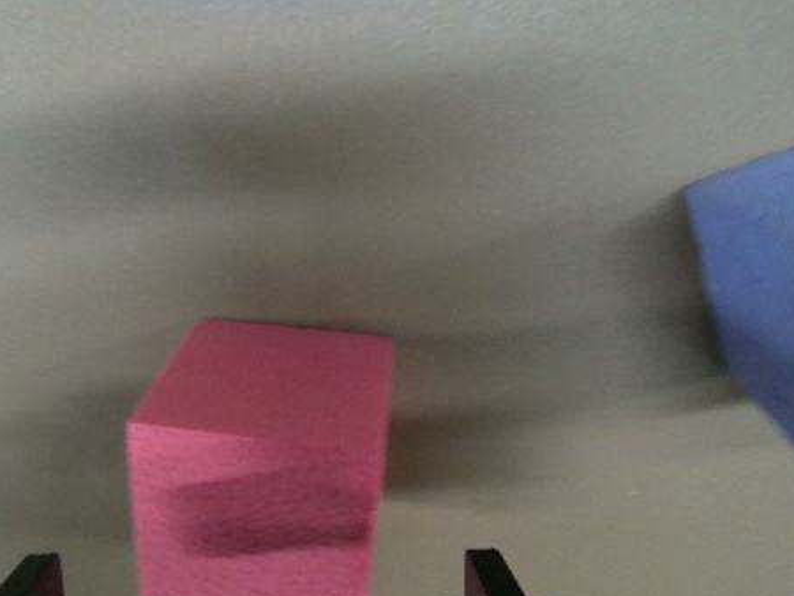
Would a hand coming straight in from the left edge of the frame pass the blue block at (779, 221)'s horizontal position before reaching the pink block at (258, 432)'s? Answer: no
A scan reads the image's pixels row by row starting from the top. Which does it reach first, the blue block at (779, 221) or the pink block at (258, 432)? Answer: the blue block
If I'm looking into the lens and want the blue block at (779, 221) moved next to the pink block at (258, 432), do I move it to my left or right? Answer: right
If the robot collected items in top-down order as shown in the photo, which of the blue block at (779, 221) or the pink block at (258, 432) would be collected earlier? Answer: the blue block
